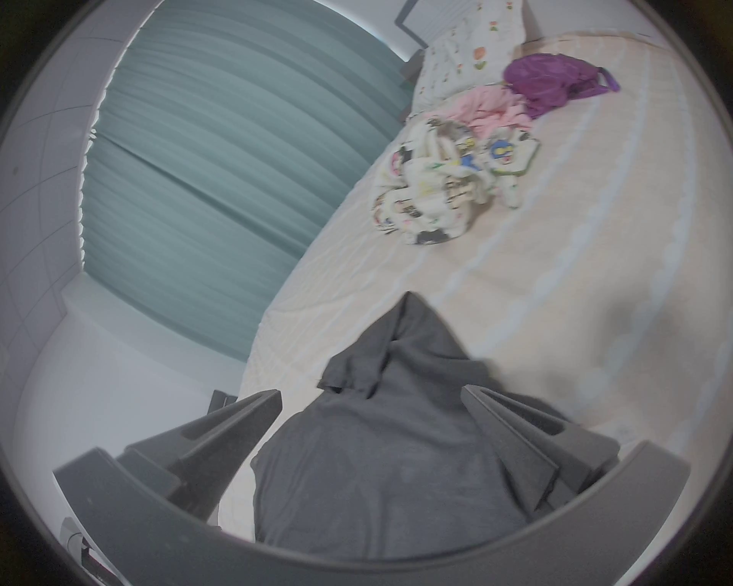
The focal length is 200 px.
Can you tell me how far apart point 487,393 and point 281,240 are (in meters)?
1.621

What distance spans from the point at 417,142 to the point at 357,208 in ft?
1.682

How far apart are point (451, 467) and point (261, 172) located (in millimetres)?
1605

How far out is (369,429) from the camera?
0.619 feet

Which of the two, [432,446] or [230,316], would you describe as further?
[230,316]

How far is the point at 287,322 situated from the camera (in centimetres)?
69.7

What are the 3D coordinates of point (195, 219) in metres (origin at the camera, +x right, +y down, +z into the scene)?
(-1.334, -0.578, 1.195)

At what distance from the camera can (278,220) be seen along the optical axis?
53.38 inches

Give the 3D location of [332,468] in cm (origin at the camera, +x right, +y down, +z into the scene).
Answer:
(-4.2, 22.0, 19.7)

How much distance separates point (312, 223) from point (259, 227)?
411 mm

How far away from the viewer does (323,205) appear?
1355 mm

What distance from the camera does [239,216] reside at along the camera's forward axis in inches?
50.08

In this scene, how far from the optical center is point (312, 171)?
1.202m

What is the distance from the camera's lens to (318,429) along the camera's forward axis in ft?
0.842

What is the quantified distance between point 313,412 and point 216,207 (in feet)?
5.262

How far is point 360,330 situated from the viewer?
0.999 feet

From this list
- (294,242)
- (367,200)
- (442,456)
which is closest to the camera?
(442,456)

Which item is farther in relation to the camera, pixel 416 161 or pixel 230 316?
pixel 230 316

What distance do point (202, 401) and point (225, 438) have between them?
9.117 feet

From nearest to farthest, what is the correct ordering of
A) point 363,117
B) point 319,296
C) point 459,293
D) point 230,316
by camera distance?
point 459,293 < point 319,296 < point 363,117 < point 230,316

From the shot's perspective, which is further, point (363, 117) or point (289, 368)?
point (363, 117)

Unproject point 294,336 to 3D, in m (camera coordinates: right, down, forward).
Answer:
(-0.209, 0.126, 0.553)

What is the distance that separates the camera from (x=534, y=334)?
0.392ft
